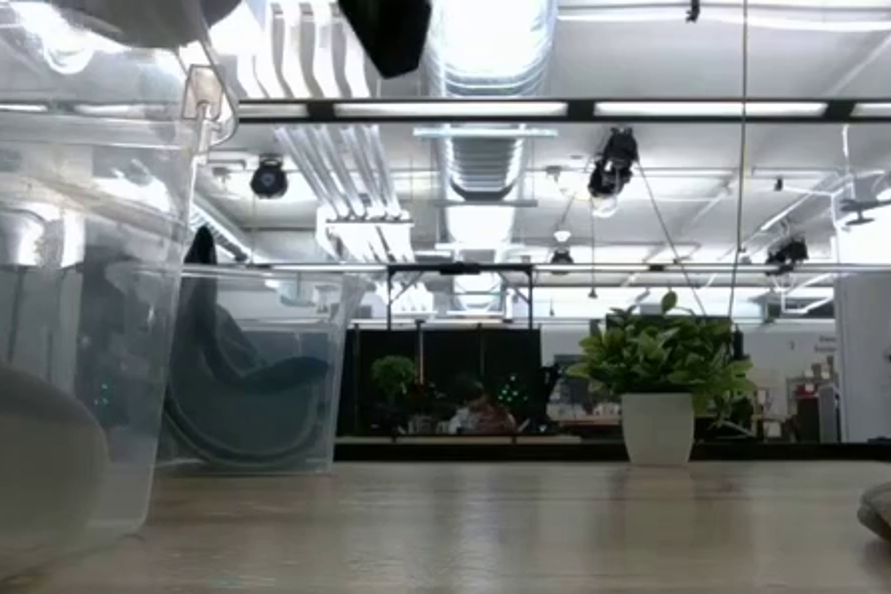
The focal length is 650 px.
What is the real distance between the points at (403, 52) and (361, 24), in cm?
3.6
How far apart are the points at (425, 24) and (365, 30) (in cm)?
4.2
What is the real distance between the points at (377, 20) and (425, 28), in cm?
3.3
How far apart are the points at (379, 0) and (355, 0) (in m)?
0.03
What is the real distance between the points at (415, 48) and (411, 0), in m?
0.02
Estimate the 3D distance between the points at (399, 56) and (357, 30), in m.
0.04
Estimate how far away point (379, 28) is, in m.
0.34
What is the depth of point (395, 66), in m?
0.33
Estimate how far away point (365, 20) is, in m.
0.34
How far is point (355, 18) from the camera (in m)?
0.34
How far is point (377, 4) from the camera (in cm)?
32.3
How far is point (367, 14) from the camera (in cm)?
34.2
